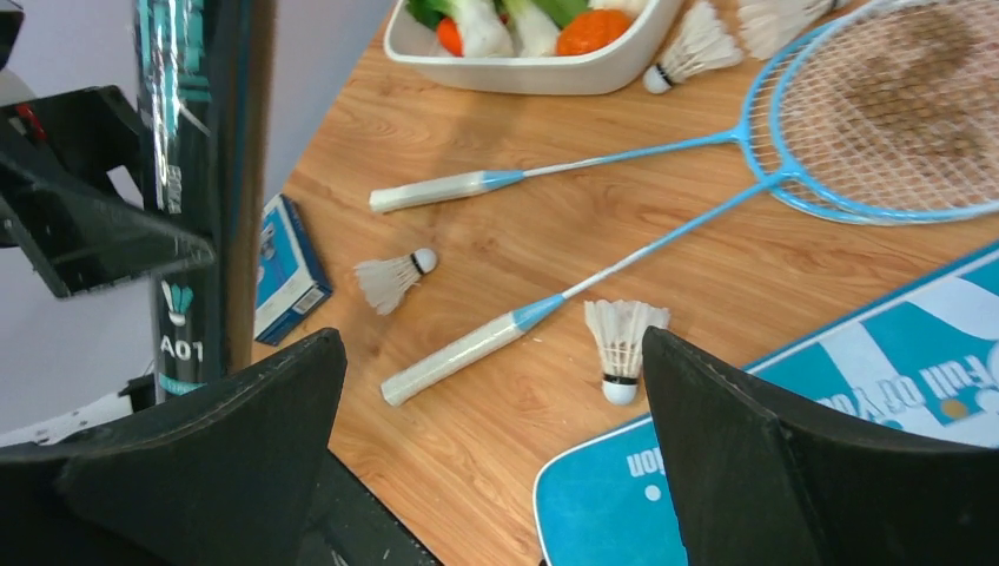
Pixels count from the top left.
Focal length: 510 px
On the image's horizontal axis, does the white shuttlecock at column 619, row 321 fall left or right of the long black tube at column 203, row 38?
Right.
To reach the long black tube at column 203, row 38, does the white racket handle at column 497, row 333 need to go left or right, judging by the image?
Left.
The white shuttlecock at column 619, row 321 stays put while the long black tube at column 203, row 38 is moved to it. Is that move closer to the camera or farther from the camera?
Farther.
